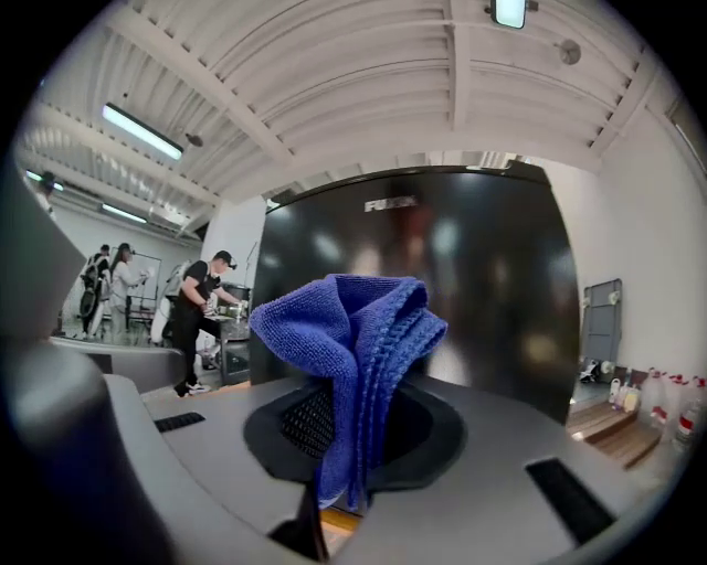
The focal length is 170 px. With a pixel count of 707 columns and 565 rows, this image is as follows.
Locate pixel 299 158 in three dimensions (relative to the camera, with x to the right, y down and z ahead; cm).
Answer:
(-69.8, -154.9, 167.8)

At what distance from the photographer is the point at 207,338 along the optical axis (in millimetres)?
1653

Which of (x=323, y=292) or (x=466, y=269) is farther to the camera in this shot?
(x=466, y=269)

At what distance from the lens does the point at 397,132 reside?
1291 mm

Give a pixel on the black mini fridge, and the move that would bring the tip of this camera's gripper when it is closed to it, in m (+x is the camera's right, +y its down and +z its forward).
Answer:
(486, 287), offset (0.107, -0.052, 0.004)

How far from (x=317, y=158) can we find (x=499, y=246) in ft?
7.01

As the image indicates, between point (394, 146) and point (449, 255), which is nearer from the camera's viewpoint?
point (449, 255)

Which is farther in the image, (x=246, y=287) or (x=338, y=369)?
(x=246, y=287)

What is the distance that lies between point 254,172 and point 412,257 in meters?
2.88

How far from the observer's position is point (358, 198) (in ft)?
0.56

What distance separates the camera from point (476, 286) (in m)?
0.11

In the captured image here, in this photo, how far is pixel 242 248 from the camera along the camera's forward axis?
2849mm

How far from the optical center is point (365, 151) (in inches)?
57.72

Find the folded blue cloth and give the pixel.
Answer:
(354, 365)

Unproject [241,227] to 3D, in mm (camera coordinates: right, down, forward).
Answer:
(-2261, -1127, 2774)

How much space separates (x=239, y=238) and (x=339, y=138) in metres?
2.54

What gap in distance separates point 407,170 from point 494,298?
0.15 meters

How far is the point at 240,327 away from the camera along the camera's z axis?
1.38 m

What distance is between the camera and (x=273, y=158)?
1557mm
